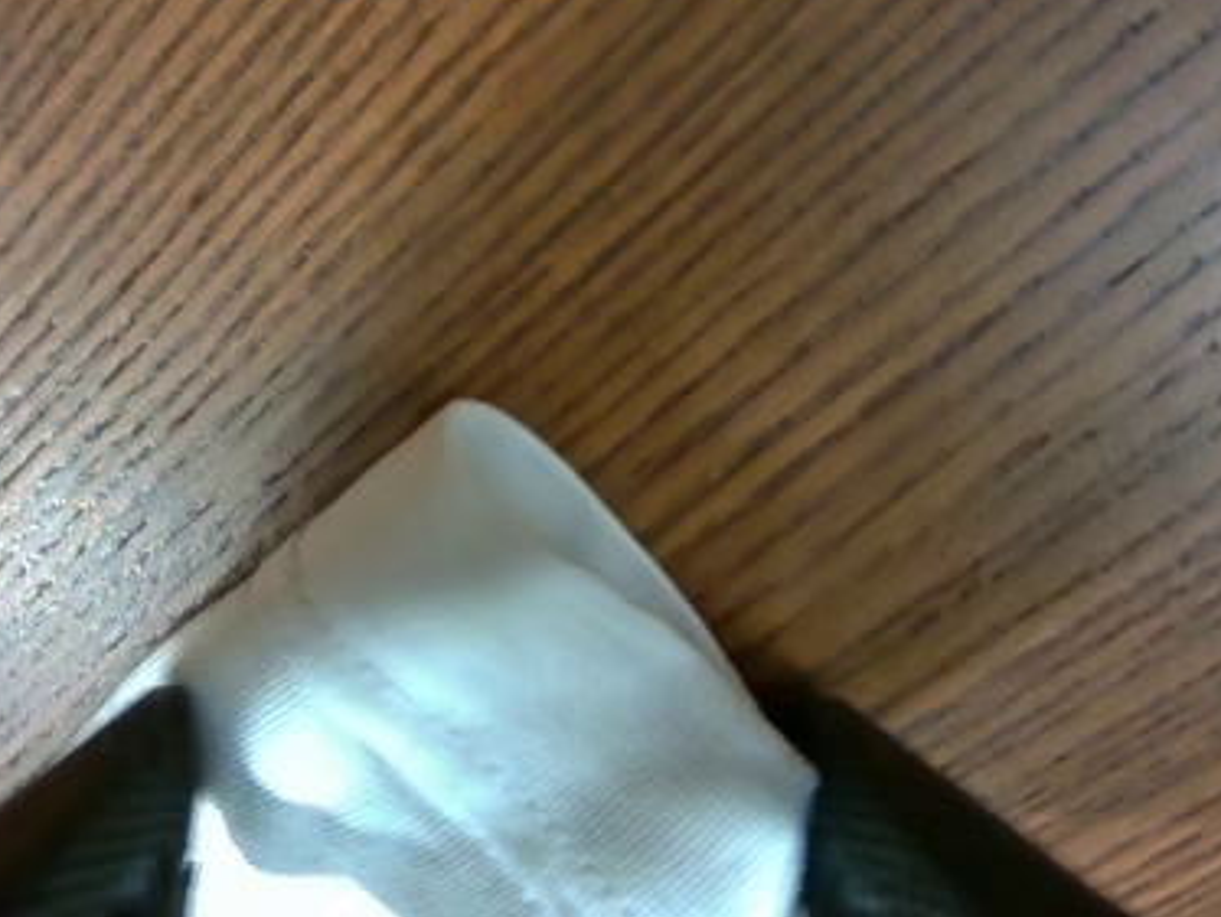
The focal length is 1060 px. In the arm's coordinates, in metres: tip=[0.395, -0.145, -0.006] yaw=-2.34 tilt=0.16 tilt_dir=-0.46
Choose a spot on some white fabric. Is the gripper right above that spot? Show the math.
White fabric: at (504, 768)
Where the gripper would land: (510, 740)
Offset right in the image ≈ -0.001 m
Offset up in the image ≈ 0.001 m
Image right, in the arm's axes = (cos(yaw), sin(yaw)) = (cos(-2.34), sin(-2.34)) = (-0.696, -0.718)
Image up, in the arm's axes = (-sin(yaw), cos(yaw)) = (0.718, -0.696)
Move = offset right × image right + offset up × image up = -0.001 × (-0.696, -0.718) + 0.001 × (0.718, -0.696) = (0.001, 0.000) m
Goal = tip + move = (0.395, -0.145) + (0.001, 0.000) = (0.396, -0.145) m
Distance to move = √(0.001² + 0.000²) = 0.001 m
Lined up (within 0.02 m)? 0.001 < 0.02, so yes
